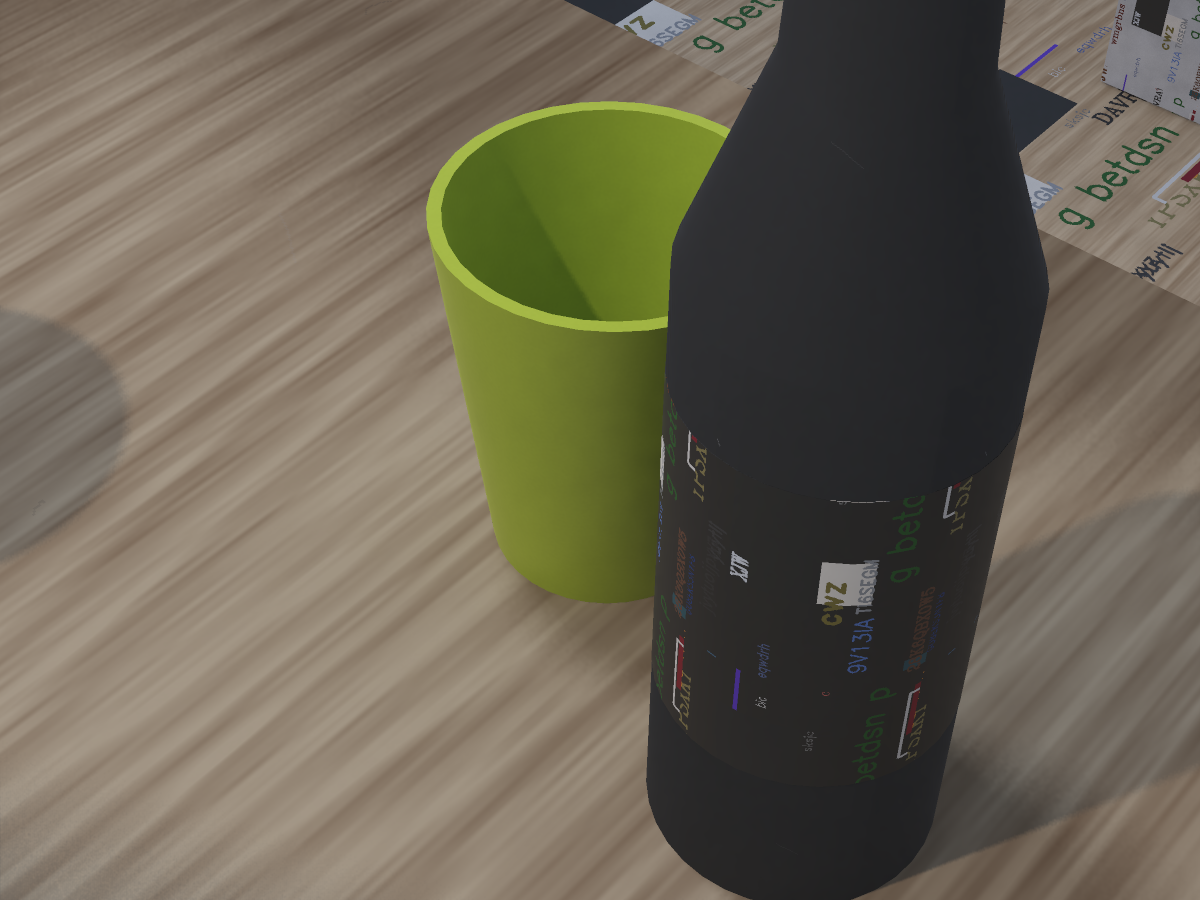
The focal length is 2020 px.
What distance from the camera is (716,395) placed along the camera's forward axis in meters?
0.314

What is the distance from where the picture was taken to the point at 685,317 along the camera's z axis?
12.36 inches

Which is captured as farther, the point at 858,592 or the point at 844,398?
the point at 858,592

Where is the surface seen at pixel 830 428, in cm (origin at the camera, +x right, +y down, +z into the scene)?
(3.5, -0.3, 30.5)

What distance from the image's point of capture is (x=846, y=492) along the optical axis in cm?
31.4

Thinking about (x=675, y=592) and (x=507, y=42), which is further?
(x=507, y=42)

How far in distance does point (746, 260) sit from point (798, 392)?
0.070 ft

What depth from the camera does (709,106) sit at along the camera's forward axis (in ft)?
1.931

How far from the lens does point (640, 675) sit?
1.435 ft

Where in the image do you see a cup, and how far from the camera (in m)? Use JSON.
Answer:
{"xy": [557, 380], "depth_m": 0.394}

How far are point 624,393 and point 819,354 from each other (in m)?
0.100

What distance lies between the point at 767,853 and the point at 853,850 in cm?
1.6

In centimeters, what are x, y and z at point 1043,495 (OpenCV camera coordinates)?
(10.5, 1.1, 47.8)

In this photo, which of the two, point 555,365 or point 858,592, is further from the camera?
point 555,365

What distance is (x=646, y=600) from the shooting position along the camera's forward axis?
0.453 meters

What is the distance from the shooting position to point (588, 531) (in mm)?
431

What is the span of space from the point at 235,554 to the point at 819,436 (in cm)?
19.5

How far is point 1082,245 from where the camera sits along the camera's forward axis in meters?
1.662
